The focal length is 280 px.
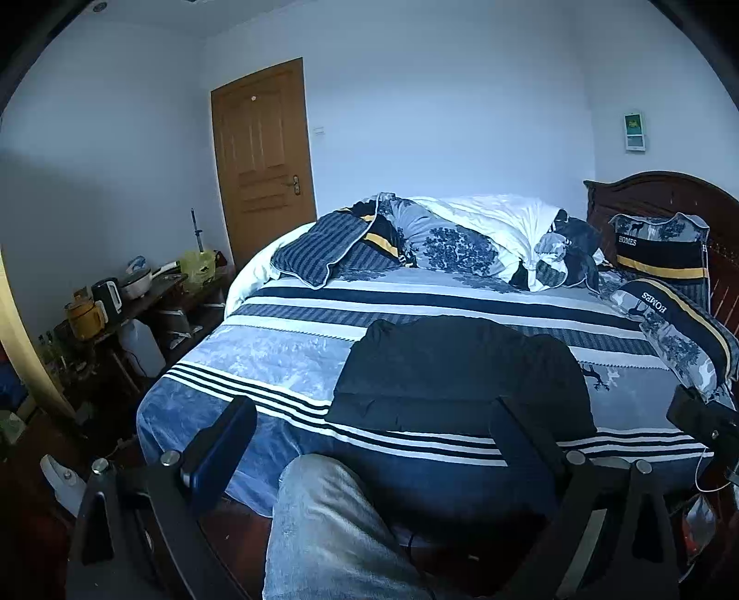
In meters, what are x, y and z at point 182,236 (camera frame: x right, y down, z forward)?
(-1.644, -0.700, 2.027)

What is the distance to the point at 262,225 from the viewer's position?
8.291ft

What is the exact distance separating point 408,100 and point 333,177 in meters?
0.92

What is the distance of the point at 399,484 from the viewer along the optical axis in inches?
16.91

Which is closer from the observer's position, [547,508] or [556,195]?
[547,508]

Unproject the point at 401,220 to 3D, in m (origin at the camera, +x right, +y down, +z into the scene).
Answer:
(0.154, -0.448, 1.273)

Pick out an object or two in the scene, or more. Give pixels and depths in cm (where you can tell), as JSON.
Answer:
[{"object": "cluttered side table", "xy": [157, 291], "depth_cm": 137.2}, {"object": "wooden headboard", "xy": [670, 194]}, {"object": "dark garment", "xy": [462, 369], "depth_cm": 51.2}, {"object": "rumpled quilt", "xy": [462, 240], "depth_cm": 113.8}]

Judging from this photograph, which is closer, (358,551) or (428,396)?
(358,551)

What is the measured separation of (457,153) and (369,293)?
5.233 feet

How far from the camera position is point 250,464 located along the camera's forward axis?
47.4 centimetres

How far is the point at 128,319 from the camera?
1.10 m

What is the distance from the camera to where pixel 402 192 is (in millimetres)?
2126

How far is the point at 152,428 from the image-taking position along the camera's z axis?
1.786 feet

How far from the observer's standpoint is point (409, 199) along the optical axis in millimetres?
1349

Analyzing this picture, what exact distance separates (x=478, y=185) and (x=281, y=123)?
1.76 metres

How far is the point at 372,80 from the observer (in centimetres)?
168.0

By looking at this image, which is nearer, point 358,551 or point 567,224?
point 358,551

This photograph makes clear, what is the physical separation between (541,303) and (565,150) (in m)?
1.78
